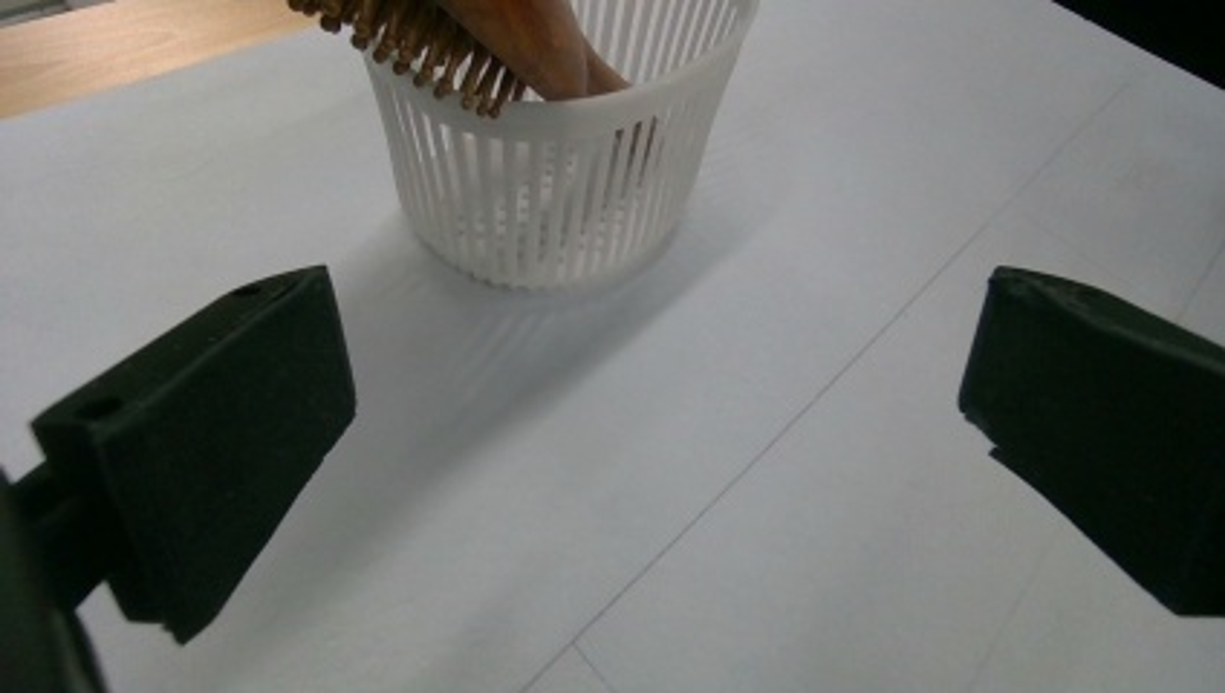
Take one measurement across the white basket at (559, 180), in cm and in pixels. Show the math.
Actual size ≈ 11.4 cm
Opposite edges: (397, 189), (714, 110)
Apparent size = √((714 - 397)² + (189 - 110)²) = 327 px
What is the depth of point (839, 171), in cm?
31.6
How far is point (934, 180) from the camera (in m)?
0.324
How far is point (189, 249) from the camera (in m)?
0.233
